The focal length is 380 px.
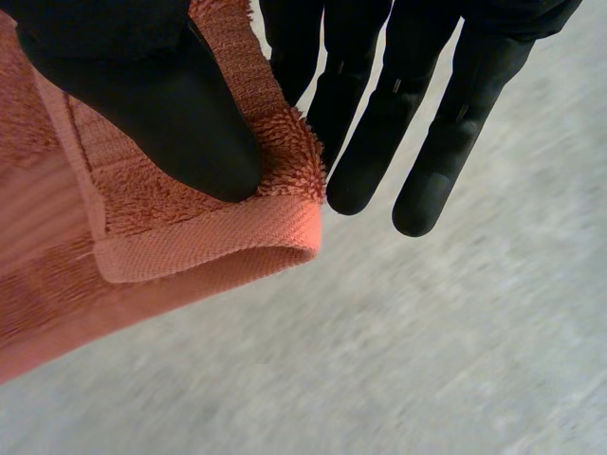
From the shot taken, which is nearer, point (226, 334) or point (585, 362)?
point (226, 334)

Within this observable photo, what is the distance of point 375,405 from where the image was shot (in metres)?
0.64

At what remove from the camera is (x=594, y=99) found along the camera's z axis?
2.393 ft

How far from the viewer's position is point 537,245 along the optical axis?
0.72 metres

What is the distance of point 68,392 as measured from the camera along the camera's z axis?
0.49 meters

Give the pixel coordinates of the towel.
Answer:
[191, 236]

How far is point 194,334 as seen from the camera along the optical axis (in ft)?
1.76

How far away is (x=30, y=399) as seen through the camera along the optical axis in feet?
1.57

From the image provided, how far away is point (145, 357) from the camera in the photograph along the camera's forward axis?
0.52 meters

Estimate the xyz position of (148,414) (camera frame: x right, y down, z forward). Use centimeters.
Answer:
(-21.5, 27.0, 52.5)

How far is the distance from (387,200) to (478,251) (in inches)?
8.43

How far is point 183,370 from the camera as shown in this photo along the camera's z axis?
535 mm

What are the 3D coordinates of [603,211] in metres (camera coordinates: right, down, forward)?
(0.631, -0.026, 0.769)

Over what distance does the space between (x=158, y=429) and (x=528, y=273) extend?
70.5 cm

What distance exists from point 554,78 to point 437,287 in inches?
17.90

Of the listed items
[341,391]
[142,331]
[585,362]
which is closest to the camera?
[142,331]

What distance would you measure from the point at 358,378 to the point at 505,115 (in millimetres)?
532

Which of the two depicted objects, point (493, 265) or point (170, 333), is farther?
point (493, 265)
